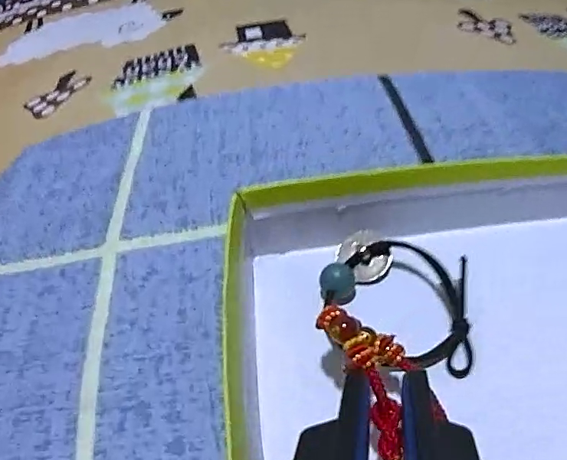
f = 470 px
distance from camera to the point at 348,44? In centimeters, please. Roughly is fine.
52 centimeters
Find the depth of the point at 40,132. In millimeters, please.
431 millimeters
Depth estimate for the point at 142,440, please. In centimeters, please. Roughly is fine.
14 centimeters
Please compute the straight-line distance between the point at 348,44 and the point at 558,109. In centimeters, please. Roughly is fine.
31 centimeters
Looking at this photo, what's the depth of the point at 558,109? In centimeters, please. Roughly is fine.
25 centimeters
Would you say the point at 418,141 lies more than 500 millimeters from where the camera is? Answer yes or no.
No
